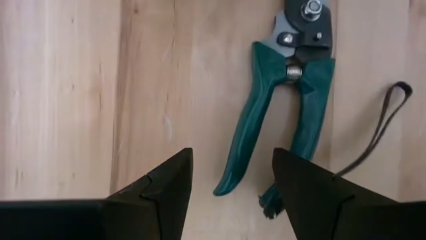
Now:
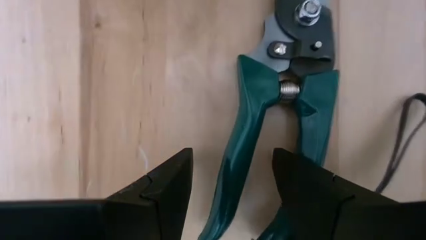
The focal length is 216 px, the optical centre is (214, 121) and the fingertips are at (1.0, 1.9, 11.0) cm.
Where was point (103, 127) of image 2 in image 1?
[136, 96]
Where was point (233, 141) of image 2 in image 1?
[245, 113]
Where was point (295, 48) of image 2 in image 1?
[300, 38]
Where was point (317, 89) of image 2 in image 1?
[317, 72]
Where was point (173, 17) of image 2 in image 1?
[199, 9]
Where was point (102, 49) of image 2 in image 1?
[139, 31]
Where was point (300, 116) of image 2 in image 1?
[302, 93]
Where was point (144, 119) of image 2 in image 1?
[170, 91]
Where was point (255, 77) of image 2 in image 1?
[267, 61]
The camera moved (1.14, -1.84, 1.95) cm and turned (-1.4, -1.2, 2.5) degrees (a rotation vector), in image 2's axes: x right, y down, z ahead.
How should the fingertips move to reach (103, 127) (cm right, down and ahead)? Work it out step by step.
Same point in image 1: (136, 96)
Lens distortion: small
Without the rotation = (136, 96) rotated by (1.4, 1.2, -2.5) degrees = (140, 94)
Disparity in x = 140 - 103 = 37 px
Pixels from centre = 140 - 214 = -74 px
Depth = (focal length * move right - pixels from centre * move ahead) / disparity = (216 * 1.14 - (-74) * 1.95) / 37 = (246.24 - (-144.3)) / 37 = 390.54 / 37 = 10.6 cm
Right of the camera = (x - centre x) * depth / focal length = (103 - 214) * 10.6 / 216 = -5.4 cm
Down from the camera = (y - centre y) * depth / focal length = (127 - 121) * 10.6 / 216 = 0.3 cm
Offset = (right, down, depth) - fingertips = (-5.4, 0.3, 10.6) - (1.0, 1.9, 11.0) = (-6.4, -1.6, -0.4) cm
Between the fingers? no
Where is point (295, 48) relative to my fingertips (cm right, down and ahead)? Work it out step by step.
Same point in image 1: (300, 38)
Lens distortion: small
Without the rotation = (300, 38) rotated by (1.4, 1.2, -2.5) degrees = (302, 27)
Disparity in y = 27 - 48 = -21 px
Pixels from centre = 27 - 121 = -94 px
Depth = (focal length * move down - pixels from centre * move ahead) / disparity = (216 * (-1.84) - (-94) * 1.95) / (-21) = (-397.44 - (-183.3)) / (-21) = -214.14 / (-21) = 10.2 cm
Right of the camera = (x - centre x) * depth / focal length = (295 - 214) * 10.2 / 216 = 3.8 cm
Down from the camera = (y - centre y) * depth / focal length = (48 - 121) * 10.2 / 216 = -3.4 cm
Offset = (right, down, depth) - fingertips = (3.8, -3.4, 10.2) - (1.0, 1.9, 11.0) = (2.8, -5.3, -0.8) cm
Between the fingers? no
